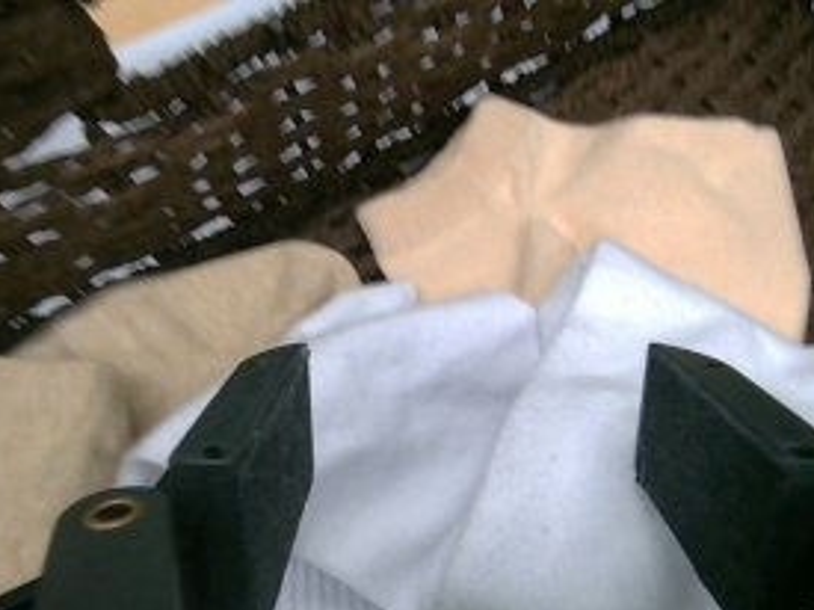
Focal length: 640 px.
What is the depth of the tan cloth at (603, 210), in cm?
17.8
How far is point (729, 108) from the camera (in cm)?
21.1
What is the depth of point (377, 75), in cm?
17.8
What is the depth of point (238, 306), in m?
0.18
